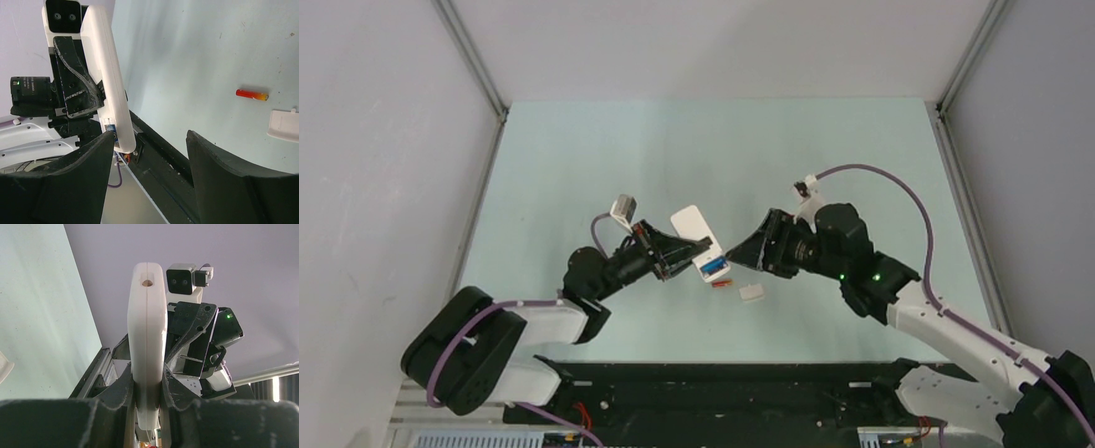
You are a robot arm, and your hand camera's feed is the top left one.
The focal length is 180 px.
How far ahead, along the approach direction, is the small orange-red battery located at column 252, row 94 from the gripper fingers? Tell me briefly.

Something like 10.3 cm.

find the forward offset of the loose white rectangular cover located at column 285, row 126 from the fingertips along the approach axis
Answer in a sentence.

The loose white rectangular cover located at column 285, row 126 is 5.2 cm ahead.

Test item: indicate whether the small orange-red battery located at column 252, row 94 is located left or right of the gripper. Tell me briefly.

right

Where does the loose white rectangular cover located at column 285, row 126 sit laterally compared with the fingertips? Answer in a sentence.

I'd say 17.4 cm right.

